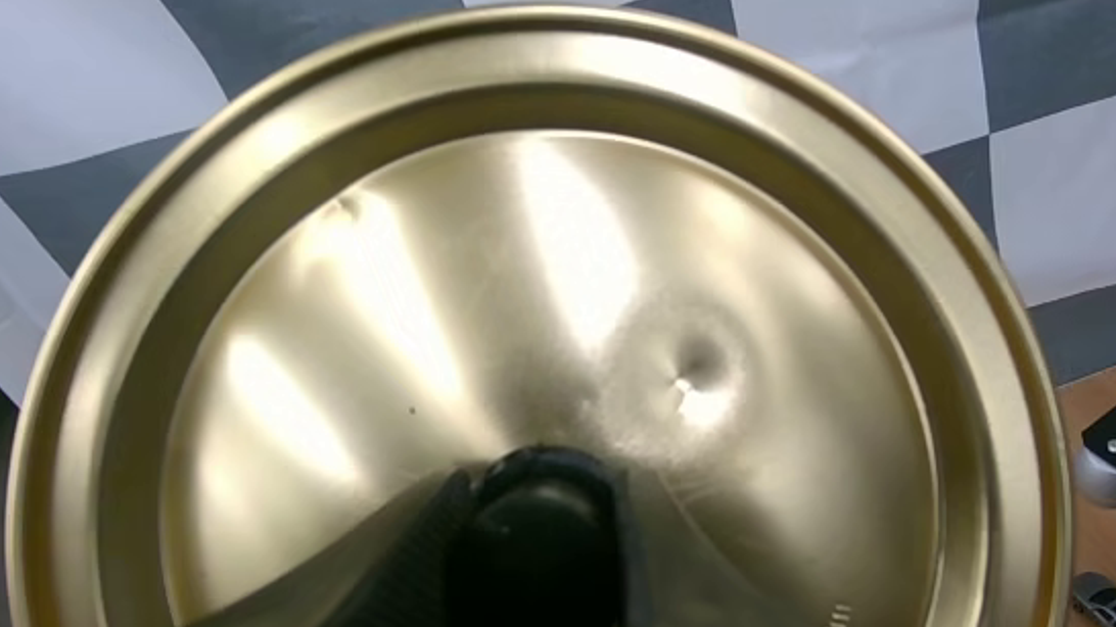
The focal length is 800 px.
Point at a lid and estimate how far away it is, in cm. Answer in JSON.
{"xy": [485, 231], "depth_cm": 15.1}
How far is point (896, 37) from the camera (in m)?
0.516
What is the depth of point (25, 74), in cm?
44.1
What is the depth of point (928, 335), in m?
0.146
